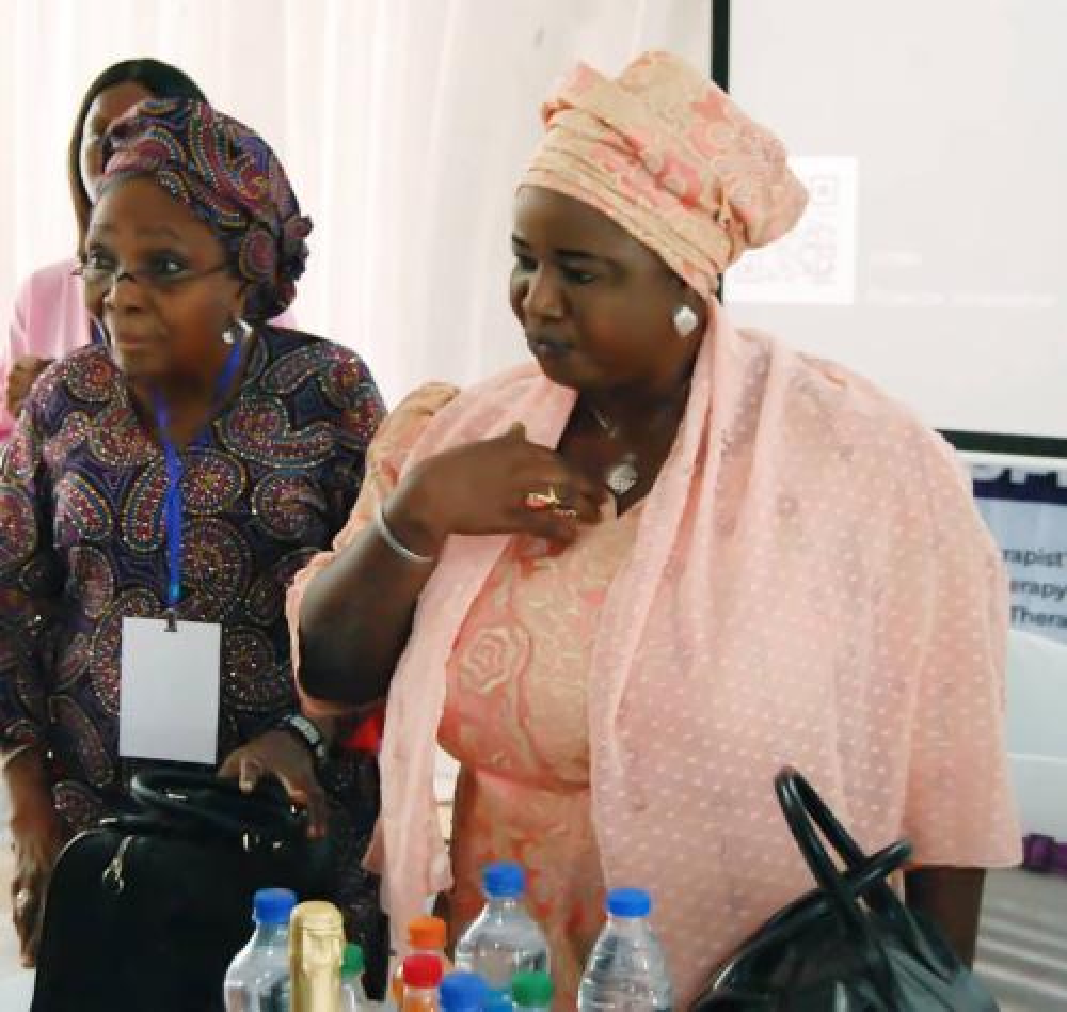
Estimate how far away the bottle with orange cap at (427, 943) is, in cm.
118.8
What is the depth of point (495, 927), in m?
1.332
